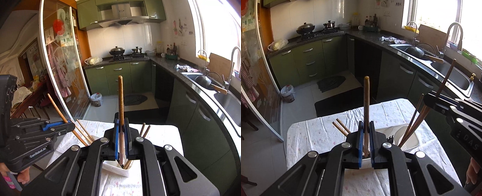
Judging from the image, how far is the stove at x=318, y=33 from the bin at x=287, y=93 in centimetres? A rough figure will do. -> ~111 centimeters
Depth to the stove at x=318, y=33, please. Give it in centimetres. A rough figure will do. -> ~149 centimeters
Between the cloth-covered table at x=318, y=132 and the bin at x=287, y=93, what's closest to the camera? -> The cloth-covered table
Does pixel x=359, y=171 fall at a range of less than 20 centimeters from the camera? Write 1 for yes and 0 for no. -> 0
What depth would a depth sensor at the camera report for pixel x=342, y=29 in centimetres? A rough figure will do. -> ~175 centimeters
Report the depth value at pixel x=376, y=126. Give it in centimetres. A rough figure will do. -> ~40 centimeters
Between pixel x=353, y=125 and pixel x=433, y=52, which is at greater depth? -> Pixel x=433, y=52
